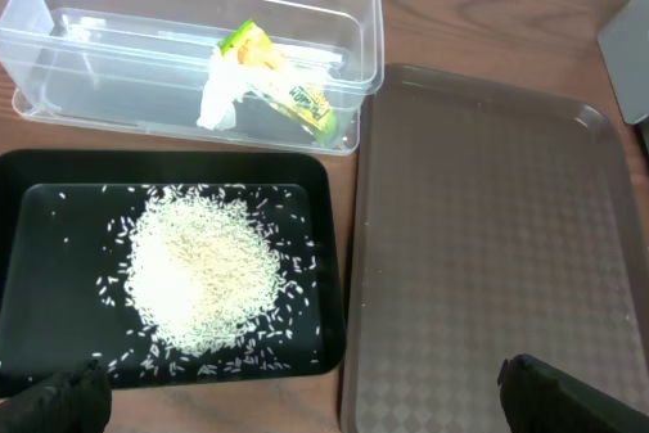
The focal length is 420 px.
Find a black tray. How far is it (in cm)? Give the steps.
Pixel: (32, 320)
Edge pixels: (126, 152), (143, 385)
Size in pixels = sqrt((143 - 126)**2 + (385 - 152)**2) = 234 px
Physical size ~ 18.7 cm
Distance = focal length * physical size / size in pixels = 420 * 18.7 / 234 = 33.6 cm
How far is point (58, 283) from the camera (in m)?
0.33
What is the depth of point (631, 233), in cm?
43.2
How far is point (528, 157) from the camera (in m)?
0.45
